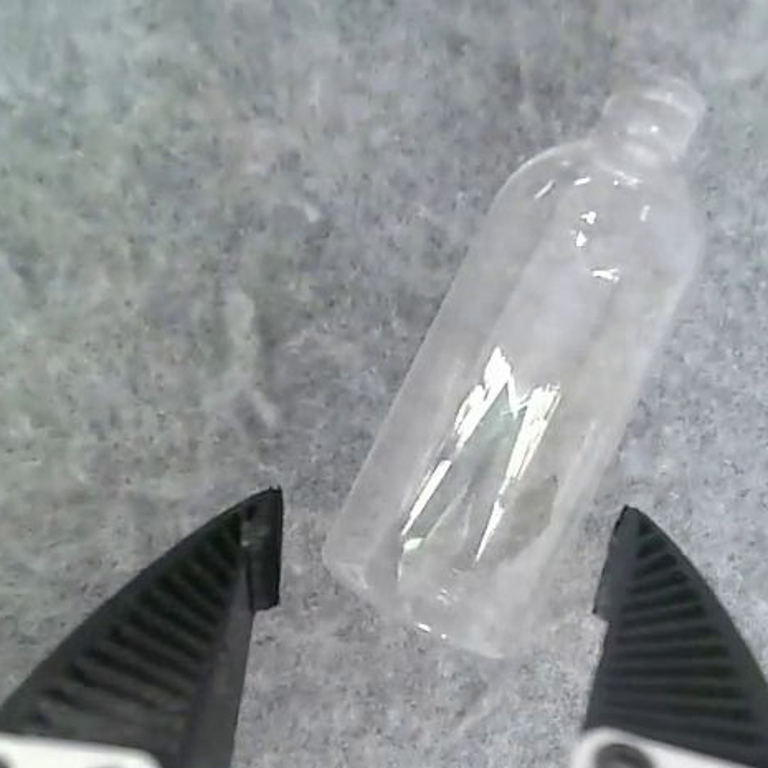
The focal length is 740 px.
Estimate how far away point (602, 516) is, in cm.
18.6
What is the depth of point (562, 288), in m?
0.17
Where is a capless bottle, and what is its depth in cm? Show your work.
Position in the image: (529, 380)
Edges: (410, 624), (666, 76)
Size in pixels = √((666 − 410)² + (624 − 76)²) = 605 px
Physical size ≈ 14.0 cm
Distance from the camera = focal length × physical size / size in pixels = 740 × 14.0 / 605 = 17.1 cm
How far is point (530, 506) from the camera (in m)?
0.18
